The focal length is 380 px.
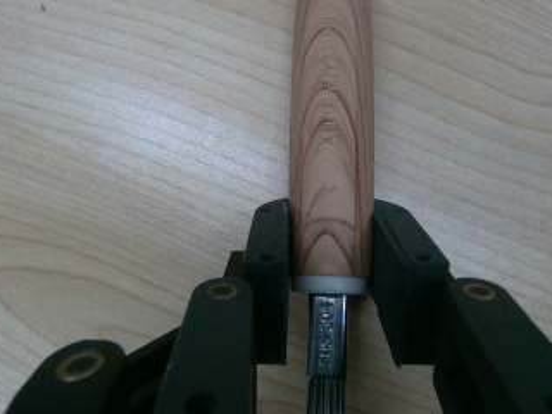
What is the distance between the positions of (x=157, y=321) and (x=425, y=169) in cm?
9.2

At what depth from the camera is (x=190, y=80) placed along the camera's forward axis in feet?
0.399

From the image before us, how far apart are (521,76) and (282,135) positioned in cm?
7.9

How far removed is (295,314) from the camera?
9.2 centimetres

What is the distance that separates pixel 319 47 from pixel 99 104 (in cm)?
7.5

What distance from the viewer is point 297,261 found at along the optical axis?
86 millimetres

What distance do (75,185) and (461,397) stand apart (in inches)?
4.59

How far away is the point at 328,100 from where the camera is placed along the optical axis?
0.087m

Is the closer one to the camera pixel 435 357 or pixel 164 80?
pixel 435 357

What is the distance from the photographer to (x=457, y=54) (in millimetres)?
117

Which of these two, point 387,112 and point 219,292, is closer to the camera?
point 219,292

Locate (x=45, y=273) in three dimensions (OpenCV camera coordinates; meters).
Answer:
(-0.069, 0.020, 0.116)

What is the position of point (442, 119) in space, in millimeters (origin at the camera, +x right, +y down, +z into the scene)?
(52, -27, 115)

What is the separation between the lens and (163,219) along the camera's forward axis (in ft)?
0.380

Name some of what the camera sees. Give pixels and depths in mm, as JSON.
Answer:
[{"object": "wooden-handled utensil", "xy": [330, 130], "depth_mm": 86}]

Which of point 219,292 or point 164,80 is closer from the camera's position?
point 219,292

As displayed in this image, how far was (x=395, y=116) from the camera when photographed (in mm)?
116

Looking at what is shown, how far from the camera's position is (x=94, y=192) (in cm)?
11.8
